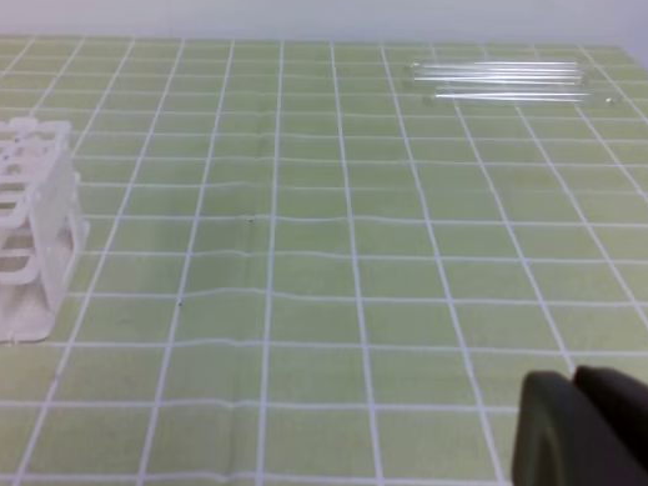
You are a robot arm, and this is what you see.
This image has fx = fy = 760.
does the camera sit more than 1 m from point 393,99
no

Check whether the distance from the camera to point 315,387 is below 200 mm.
no

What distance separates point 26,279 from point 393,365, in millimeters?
173 mm

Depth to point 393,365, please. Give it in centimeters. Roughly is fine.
35 cm

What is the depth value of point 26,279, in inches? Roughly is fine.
14 in

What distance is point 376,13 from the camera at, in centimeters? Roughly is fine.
75 cm

